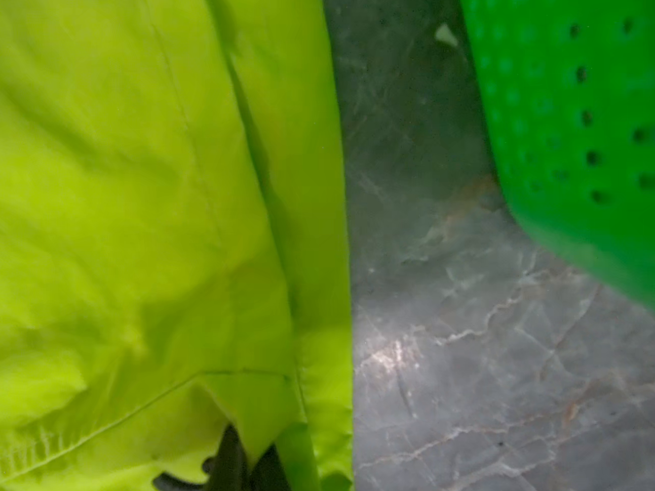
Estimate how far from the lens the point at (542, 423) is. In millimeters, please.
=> Looks like 154 mm.
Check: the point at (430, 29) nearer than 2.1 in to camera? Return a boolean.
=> False
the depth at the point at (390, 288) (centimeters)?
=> The point at (390, 288) sits about 13.6 cm away.
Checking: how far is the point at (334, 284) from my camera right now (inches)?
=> The point at (334, 284) sits about 5.0 in away.
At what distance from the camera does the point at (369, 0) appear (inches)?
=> Roughly 4.7 in from the viewpoint.
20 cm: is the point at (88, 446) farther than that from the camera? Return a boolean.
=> False
